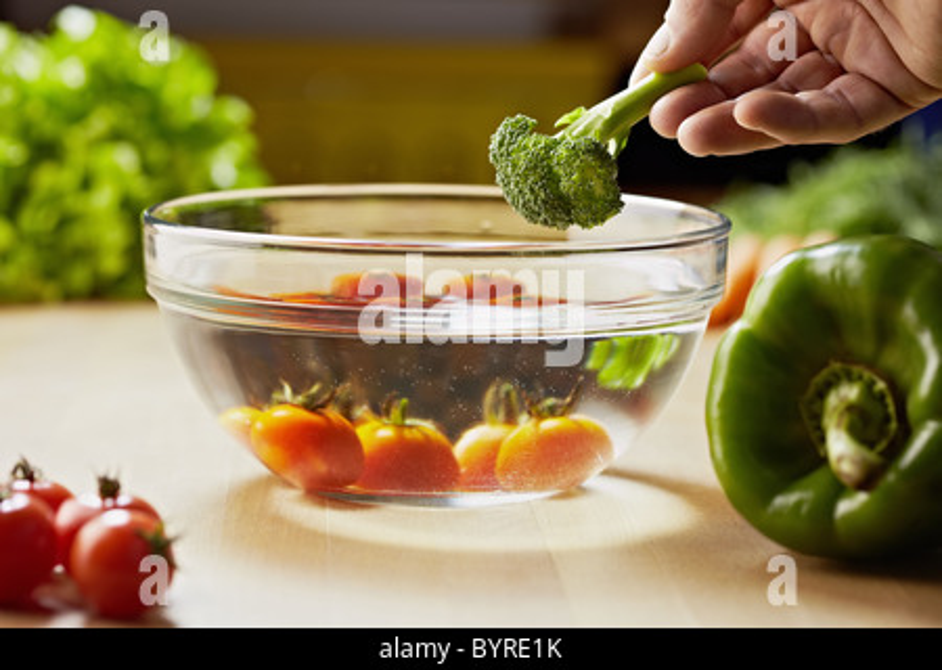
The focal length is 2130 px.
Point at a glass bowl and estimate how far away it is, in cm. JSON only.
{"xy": [430, 331], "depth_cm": 68.2}
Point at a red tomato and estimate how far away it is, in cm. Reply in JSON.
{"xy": [308, 447], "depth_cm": 70.2}
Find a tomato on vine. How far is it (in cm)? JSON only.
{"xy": [122, 562], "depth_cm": 61.7}
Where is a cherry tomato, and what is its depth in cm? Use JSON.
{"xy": [553, 449], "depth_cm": 70.1}
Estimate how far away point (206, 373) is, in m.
0.730
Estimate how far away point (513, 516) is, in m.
0.718
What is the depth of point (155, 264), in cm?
74.4
